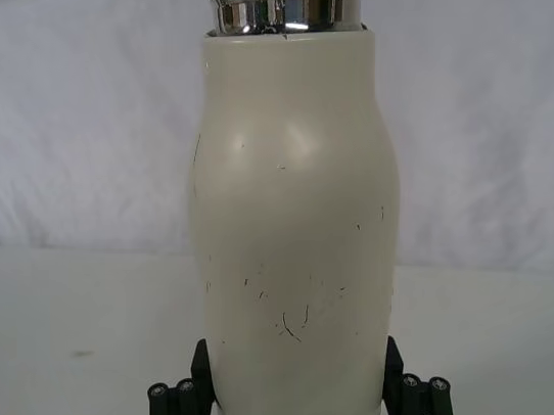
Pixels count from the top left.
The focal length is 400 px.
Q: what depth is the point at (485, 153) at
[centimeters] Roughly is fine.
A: Roughly 39 cm from the viewpoint.
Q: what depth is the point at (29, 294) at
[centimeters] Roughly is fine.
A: Roughly 46 cm from the viewpoint.
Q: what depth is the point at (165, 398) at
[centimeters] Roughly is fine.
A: Roughly 14 cm from the viewpoint.
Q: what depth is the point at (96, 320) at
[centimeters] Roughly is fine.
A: Roughly 40 cm from the viewpoint.
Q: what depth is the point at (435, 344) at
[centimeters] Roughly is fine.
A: Roughly 30 cm from the viewpoint.
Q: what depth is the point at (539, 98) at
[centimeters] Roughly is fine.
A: Roughly 36 cm from the viewpoint.
